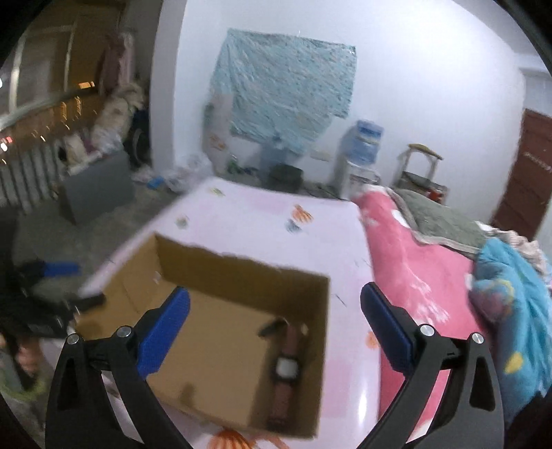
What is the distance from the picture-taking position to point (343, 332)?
0.318m

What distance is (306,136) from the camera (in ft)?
5.984

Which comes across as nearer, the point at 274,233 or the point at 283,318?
the point at 283,318

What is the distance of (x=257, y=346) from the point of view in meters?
0.296

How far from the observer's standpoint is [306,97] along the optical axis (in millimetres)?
1617

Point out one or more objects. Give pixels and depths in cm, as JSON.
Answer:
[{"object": "wristwatch", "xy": [286, 370], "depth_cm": 25.5}]

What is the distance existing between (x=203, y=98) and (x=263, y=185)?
104.2 cm

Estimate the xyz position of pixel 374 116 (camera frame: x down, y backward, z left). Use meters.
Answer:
(-1.008, -1.563, -0.907)

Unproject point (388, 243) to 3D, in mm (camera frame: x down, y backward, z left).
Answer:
(38, -498, -302)

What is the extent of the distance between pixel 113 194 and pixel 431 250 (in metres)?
1.826

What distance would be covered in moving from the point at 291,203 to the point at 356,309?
0.413 meters

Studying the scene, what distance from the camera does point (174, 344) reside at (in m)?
0.271

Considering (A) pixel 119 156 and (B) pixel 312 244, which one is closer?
(B) pixel 312 244

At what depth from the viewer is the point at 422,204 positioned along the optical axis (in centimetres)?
60.9

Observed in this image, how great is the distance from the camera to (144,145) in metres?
1.714

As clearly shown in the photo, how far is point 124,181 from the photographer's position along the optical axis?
1.261 meters

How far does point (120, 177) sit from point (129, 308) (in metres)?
1.386

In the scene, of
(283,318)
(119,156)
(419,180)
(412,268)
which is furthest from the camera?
(419,180)
